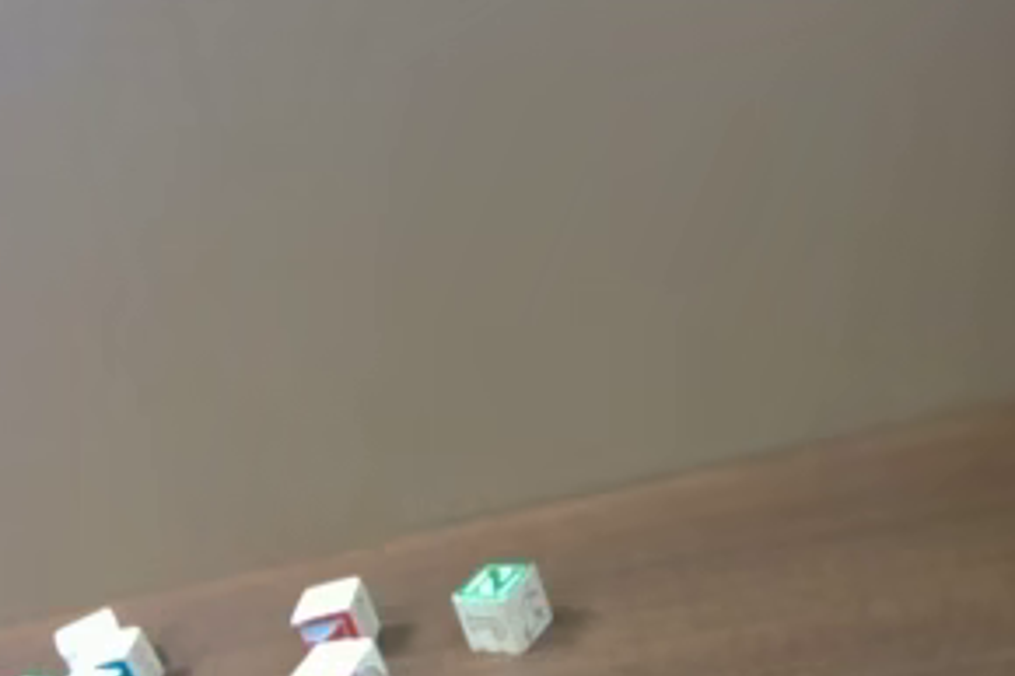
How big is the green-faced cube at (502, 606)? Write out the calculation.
Actual size ~ 4.3 cm
Endpoints: (488, 564), (518, 654)
Apparent size = sqrt((518 - 488)**2 + (654 - 564)**2) = 95 px
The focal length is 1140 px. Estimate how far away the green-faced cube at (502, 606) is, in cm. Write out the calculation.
Distance from the camera = focal length * actual size / apparent size = 1140 * 4.3 / 95 = 51.6 cm
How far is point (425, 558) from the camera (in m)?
0.618
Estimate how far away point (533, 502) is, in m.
0.637
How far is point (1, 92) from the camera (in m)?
0.554
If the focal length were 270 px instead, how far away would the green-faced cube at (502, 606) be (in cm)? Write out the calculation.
Distance from the camera = focal length * actual size / apparent size = 270 * 4.3 / 95 = 12.2 cm
